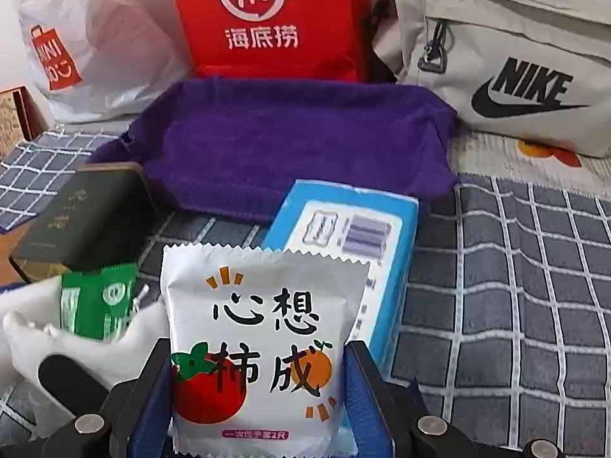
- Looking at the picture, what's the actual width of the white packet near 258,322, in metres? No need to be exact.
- ~0.05 metres
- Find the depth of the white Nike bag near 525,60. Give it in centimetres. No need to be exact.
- ~31 centimetres
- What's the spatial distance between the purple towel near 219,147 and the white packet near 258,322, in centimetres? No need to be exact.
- ~34 centimetres
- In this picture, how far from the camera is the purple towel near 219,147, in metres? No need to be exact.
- ~0.42 metres
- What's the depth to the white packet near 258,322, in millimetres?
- ~111 millimetres
